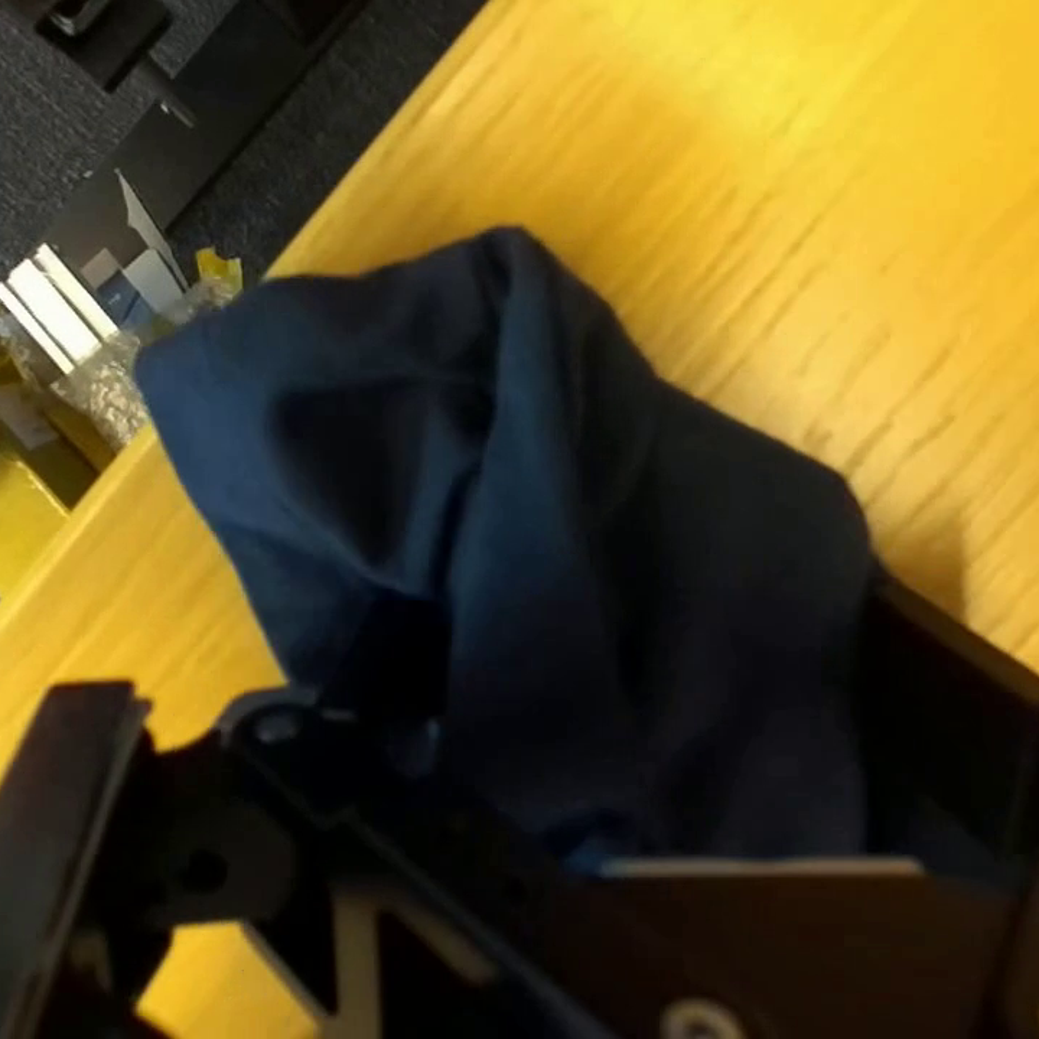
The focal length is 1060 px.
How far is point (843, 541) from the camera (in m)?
0.148
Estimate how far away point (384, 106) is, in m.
0.903
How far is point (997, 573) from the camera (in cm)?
16.3
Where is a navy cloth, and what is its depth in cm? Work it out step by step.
Location: (550, 564)
Endpoints: (221, 311), (864, 812)
Apparent span = √((864 - 221)² + (812 - 311)²) = 815 px
Real span ≈ 10.9 cm
Distance = focal length · real span / apparent span = 1060 · 10.9 / 815 = 14.2 cm
